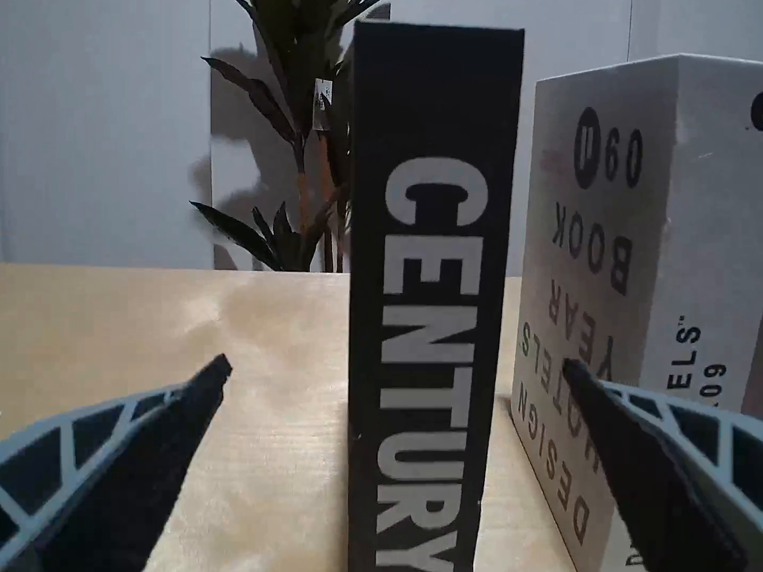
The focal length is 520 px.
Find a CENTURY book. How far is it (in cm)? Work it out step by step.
Position in the image: (424, 343)
Endpoints: (349, 330), (499, 338)
Span in pixels = sqrt((499 - 349)^2 + (338 - 330)^2) = 150 px
Physical span ≈ 4.6 cm
Distance from the camera = focal length * physical span / span in pixels = 520 * 4.6 / 150 = 15.9 cm
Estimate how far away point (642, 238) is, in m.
0.177
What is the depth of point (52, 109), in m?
1.539
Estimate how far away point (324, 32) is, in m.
1.251
